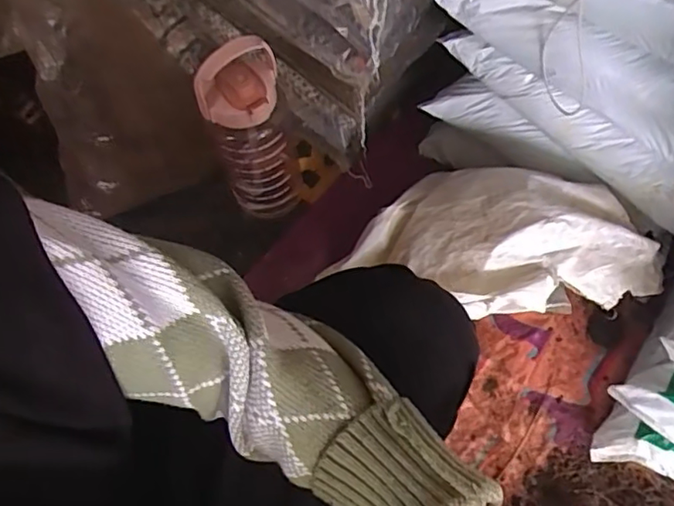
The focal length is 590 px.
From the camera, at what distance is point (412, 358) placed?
0.402 meters

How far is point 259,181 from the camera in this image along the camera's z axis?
2.743 feet

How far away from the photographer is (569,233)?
28.12 inches

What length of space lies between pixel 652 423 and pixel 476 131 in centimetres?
44.9

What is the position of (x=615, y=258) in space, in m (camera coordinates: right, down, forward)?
(0.342, 0.006, 0.716)

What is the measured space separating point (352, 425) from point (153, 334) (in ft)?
0.411

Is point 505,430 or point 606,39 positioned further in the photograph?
point 505,430

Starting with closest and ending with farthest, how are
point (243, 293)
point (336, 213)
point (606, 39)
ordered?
point (243, 293) → point (606, 39) → point (336, 213)

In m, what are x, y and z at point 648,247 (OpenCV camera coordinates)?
(0.373, -0.007, 0.698)

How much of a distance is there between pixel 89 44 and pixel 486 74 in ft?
1.764

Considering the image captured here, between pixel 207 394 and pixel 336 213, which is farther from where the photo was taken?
pixel 336 213

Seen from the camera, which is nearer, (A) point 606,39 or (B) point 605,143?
(A) point 606,39

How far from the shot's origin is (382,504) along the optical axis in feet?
1.076

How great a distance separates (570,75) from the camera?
2.154 feet

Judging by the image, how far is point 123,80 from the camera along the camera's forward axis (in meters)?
0.845

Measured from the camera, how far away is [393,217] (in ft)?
2.581

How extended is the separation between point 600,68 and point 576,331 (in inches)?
15.00

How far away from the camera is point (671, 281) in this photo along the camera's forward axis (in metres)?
0.773

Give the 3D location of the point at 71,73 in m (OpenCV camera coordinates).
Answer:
(-0.320, -0.217, 0.716)

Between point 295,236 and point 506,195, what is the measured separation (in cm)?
38.6

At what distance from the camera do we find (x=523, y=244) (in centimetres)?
72.0

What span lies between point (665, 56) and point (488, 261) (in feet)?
0.943

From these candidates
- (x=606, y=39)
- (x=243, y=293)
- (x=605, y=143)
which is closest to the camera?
(x=243, y=293)
